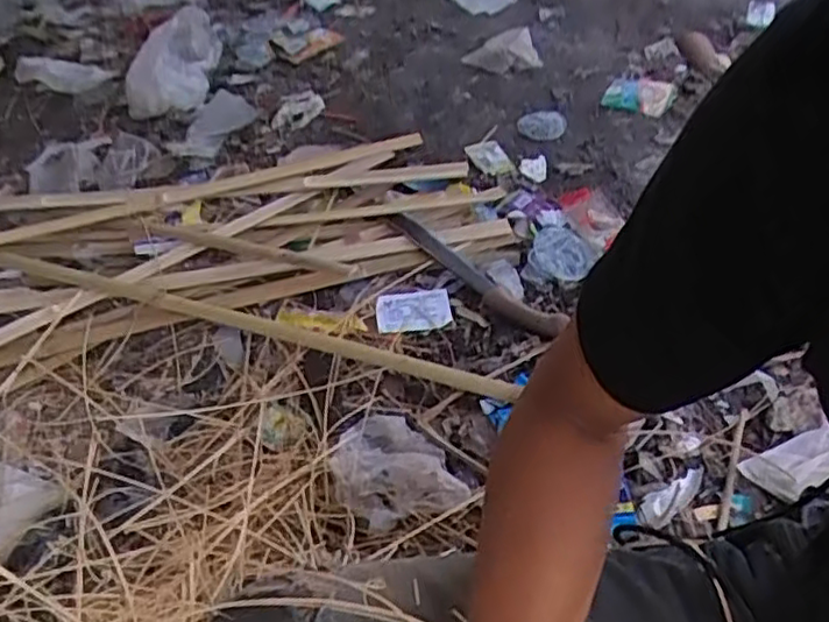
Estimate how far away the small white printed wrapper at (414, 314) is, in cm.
110.9
